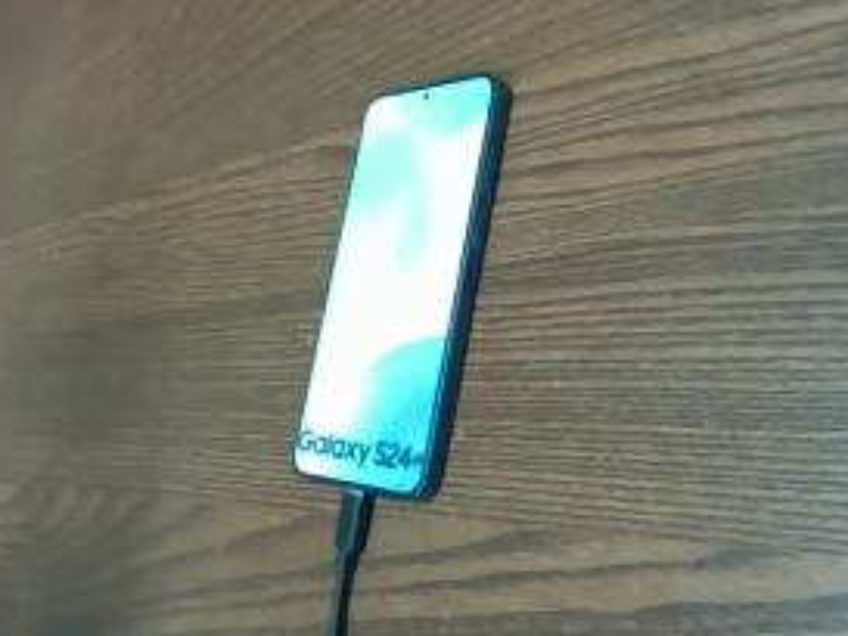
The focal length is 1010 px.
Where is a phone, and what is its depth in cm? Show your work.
Pixel: (436, 125)
Edges: (362, 490), (444, 82)
Apparent span = √((444 − 362)² + (490 − 82)²) = 416 px
Actual span ≈ 15.7 cm
Distance = focal length × actual span ÷ apparent span = 1010 × 15.7 ÷ 416 = 38.1 cm
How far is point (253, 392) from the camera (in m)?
0.436
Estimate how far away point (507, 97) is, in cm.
37.4
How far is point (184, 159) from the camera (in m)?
0.537
